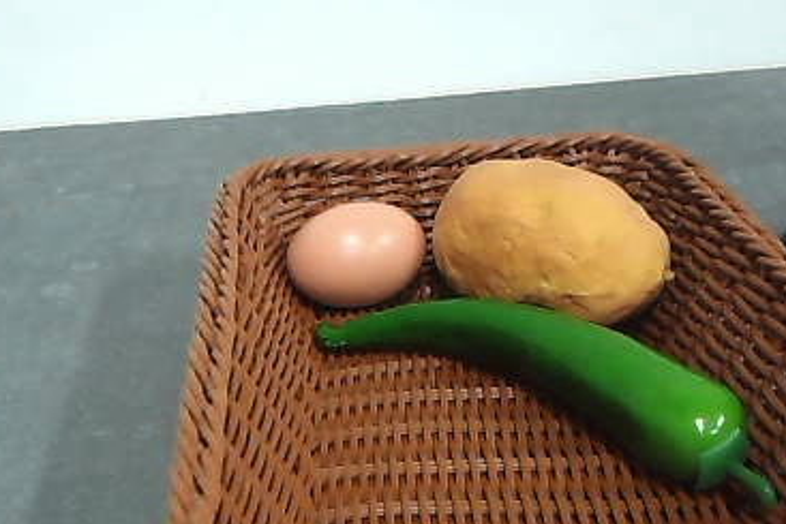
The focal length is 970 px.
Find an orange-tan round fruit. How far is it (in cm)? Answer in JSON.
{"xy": [549, 234], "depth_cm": 35.7}
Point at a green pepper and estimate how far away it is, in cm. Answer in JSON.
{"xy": [677, 418], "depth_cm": 29.2}
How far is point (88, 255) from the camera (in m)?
0.510
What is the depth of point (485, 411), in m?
0.348
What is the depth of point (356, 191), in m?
0.432
